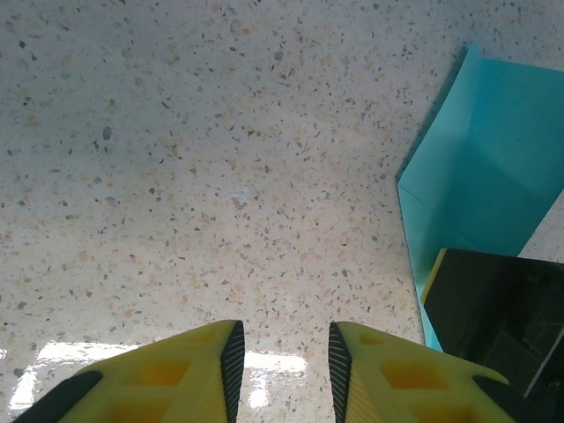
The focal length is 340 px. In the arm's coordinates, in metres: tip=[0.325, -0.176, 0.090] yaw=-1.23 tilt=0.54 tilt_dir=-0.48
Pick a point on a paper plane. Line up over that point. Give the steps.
Paper plane: at (493, 150)
Where the gripper would land: (221, 265)
Offset right in the picture ~ 0.160 m
Offset up in the picture ~ 0.058 m
Picture right, in the arm's axes = (cos(yaw), sin(yaw)) = (cos(-1.23), sin(-1.23)) = (0.334, -0.942)
Picture up, in the arm's axes = (-sin(yaw), cos(yaw)) = (0.942, 0.334)
Move = offset right * picture right + offset up * picture up = 0.160 * (0.334, -0.942) + 0.058 * (0.942, 0.334) = (0.108, -0.131) m
Goal = tip + move = (0.325, -0.176) + (0.108, -0.131) = (0.433, -0.307) m
Length of the move = sqrt(0.108**2 + (-0.131)**2) = 0.170 m
Already lined up (within 0.02 m)? 0.170 >= 0.02, so no
